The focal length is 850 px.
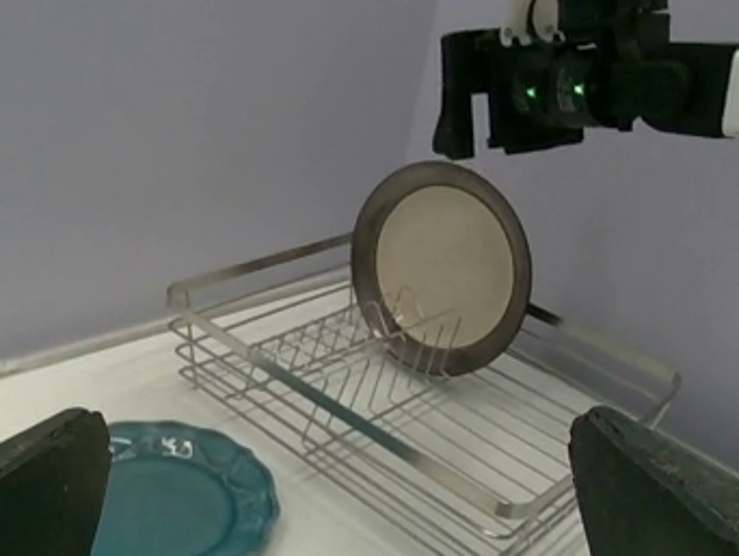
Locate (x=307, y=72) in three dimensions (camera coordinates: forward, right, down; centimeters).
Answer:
(95.8, -6.9, -22.8)

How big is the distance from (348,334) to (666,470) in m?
0.868

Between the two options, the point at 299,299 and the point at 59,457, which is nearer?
the point at 59,457

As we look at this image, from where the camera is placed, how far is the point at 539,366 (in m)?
0.976

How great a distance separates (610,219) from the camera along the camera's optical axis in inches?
37.15

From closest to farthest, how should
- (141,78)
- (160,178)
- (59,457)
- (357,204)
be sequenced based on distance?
(59,457)
(141,78)
(160,178)
(357,204)

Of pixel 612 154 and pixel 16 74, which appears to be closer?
pixel 16 74

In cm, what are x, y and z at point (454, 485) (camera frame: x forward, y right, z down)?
(60.7, 6.2, 15.1)

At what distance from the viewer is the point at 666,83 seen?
537 millimetres

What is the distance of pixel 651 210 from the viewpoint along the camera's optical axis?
2.979ft

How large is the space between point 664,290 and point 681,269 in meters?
0.032

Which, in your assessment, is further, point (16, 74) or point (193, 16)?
point (193, 16)

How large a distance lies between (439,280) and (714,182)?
293mm

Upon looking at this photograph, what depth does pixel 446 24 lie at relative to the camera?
1051 millimetres

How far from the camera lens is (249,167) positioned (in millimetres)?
956

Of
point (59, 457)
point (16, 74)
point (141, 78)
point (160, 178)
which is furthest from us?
point (160, 178)

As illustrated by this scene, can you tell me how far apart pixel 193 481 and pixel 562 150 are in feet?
1.818

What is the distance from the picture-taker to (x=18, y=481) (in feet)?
0.369

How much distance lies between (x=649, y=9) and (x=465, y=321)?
375 millimetres

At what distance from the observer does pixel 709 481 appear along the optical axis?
0.103m

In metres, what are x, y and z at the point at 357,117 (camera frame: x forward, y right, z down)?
(1.046, -0.014, -0.194)

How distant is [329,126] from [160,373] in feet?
1.194

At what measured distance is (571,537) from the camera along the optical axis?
712 millimetres
